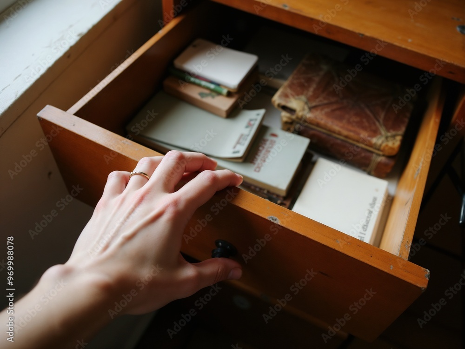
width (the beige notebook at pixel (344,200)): 0.08 meters.
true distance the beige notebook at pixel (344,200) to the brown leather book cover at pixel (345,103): 0.12 meters.
